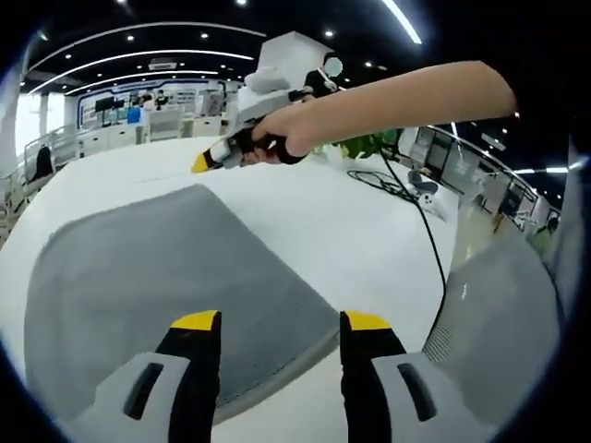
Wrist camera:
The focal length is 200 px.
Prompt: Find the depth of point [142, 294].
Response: Approx. 152 millimetres.

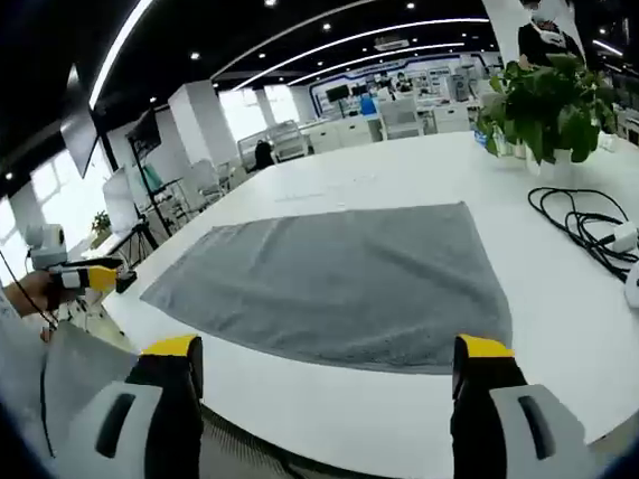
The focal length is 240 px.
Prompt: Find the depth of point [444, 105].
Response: Approx. 2136 millimetres.

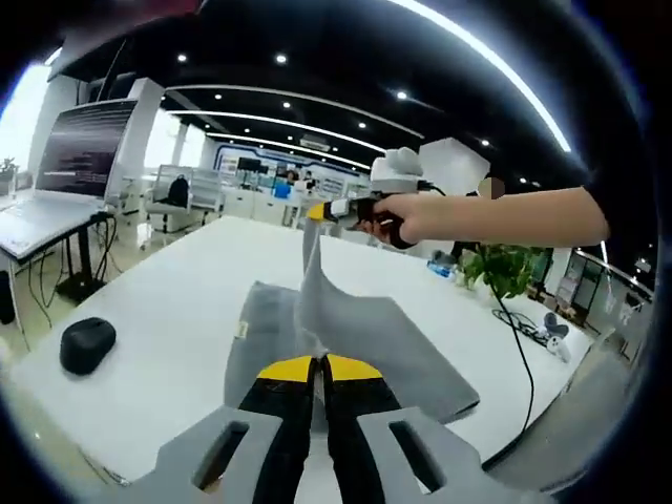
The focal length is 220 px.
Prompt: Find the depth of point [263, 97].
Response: Approx. 3820 millimetres.

